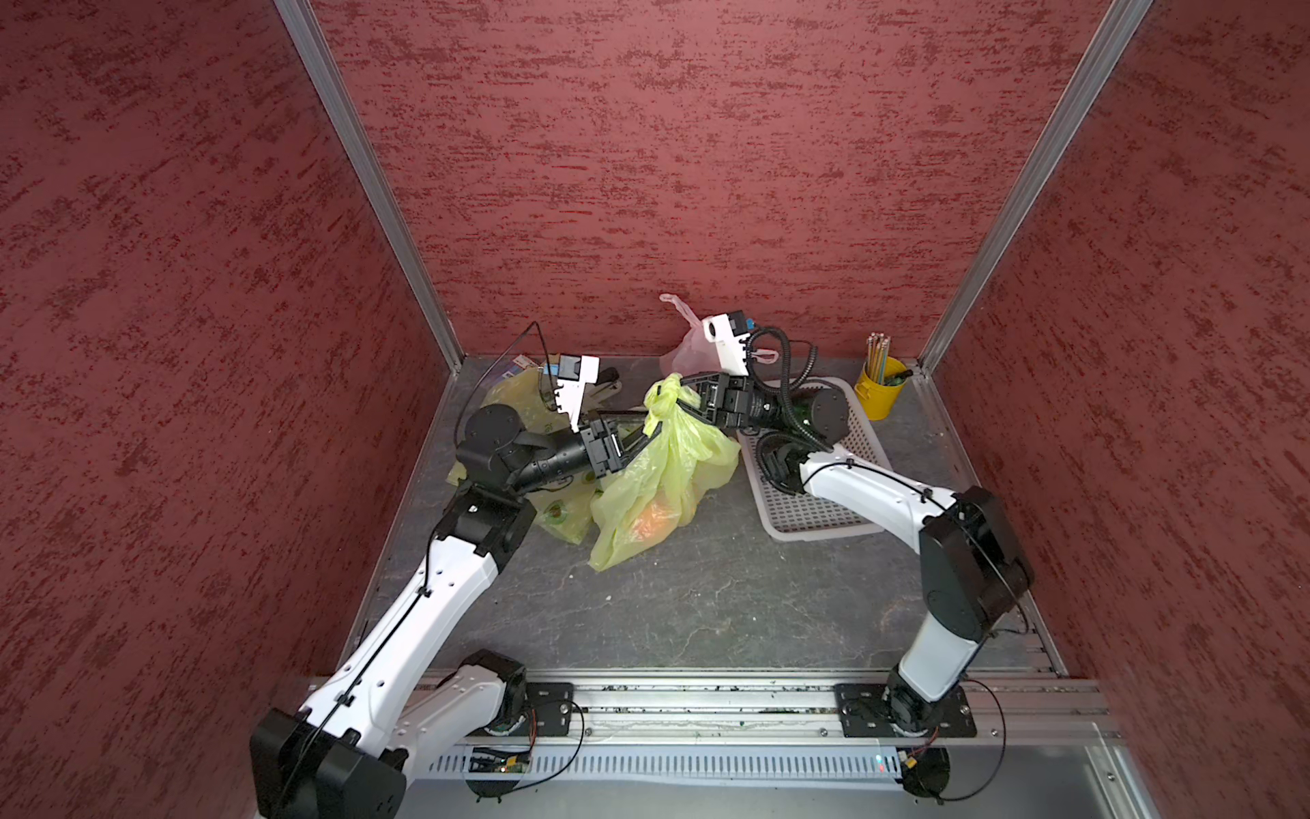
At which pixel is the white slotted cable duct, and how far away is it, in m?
(450, 762), 0.716 m
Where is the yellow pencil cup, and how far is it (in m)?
(881, 401), 1.071 m
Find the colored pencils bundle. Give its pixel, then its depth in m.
(878, 344), 1.024 m
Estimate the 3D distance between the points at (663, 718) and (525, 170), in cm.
95.1
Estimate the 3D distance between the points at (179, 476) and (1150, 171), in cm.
131.4
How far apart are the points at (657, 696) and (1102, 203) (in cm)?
104.4
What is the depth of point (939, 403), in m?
1.220
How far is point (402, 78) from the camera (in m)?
0.790
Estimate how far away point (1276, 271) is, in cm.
55.1
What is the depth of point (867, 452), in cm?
97.0
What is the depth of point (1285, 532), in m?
0.544
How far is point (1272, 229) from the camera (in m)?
0.557
